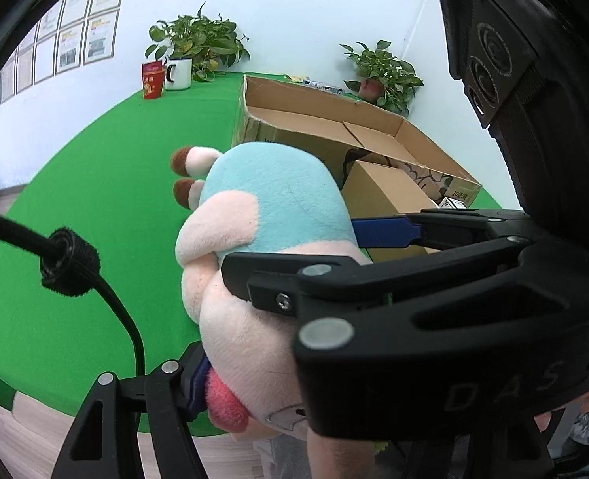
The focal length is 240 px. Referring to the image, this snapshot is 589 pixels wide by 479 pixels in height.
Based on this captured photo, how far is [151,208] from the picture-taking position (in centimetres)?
24.9

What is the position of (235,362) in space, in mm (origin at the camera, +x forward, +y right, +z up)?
(82, -22, -46)

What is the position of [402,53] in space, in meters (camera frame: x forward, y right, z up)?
(1.067, 0.649, 1.157)

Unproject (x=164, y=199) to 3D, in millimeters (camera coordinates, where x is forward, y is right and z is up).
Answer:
(262, -157, 49)

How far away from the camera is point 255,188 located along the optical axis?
114mm

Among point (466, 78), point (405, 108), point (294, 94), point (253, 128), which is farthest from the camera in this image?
point (405, 108)

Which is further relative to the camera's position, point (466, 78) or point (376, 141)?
point (376, 141)

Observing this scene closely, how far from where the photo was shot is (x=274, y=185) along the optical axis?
116mm

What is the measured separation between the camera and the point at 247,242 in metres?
0.105

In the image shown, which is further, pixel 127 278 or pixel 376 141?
pixel 376 141

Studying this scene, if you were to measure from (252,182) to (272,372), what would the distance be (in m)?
0.085

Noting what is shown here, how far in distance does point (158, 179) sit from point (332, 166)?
0.234 m

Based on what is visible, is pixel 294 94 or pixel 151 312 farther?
pixel 294 94

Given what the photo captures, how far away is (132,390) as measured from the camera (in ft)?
0.218

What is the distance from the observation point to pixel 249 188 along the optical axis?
0.375ft

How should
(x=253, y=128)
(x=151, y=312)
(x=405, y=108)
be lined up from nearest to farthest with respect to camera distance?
(x=151, y=312)
(x=253, y=128)
(x=405, y=108)

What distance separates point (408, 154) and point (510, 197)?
0.450 m

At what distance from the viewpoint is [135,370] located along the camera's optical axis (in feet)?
0.432

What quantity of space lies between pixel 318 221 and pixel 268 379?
0.232ft

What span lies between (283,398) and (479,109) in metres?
0.151

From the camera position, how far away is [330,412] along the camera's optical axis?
4.4cm

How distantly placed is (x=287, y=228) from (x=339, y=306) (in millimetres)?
54

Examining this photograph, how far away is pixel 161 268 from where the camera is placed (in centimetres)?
20.0
